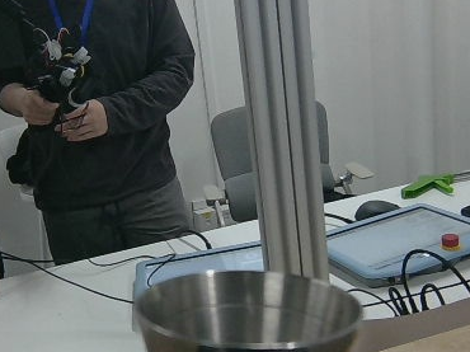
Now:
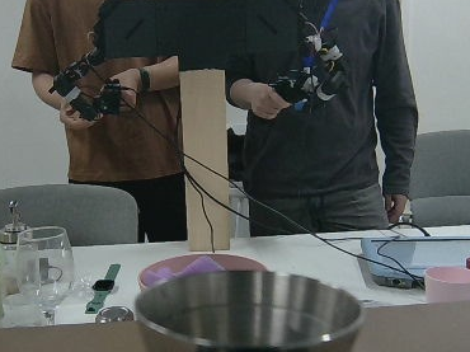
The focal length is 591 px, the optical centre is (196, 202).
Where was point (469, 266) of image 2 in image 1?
hidden
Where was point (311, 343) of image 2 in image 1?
on the gripper
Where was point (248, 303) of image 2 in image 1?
moved
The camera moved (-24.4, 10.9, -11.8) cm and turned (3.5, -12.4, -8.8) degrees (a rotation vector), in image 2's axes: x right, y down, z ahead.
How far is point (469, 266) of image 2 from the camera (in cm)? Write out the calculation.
Same point in image 1: hidden, so can't triangulate
Estimated depth ≈ 102.4 cm
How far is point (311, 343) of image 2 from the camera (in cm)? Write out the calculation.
Same point in image 1: it moves with the camera, so can't triangulate
Estimated depth ≈ 15.0 cm
